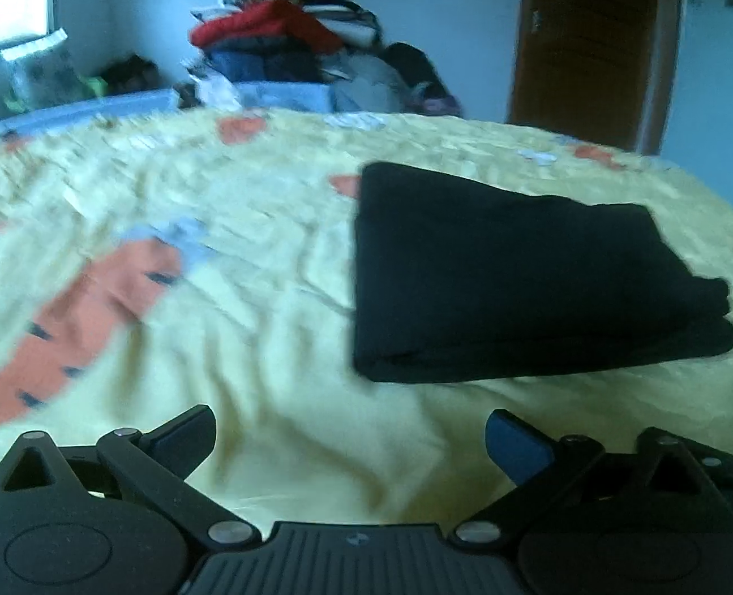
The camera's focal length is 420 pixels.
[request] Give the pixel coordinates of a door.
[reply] (588, 34)
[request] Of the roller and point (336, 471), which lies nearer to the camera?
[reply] not in this picture
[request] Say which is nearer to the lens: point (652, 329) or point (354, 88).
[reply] point (652, 329)
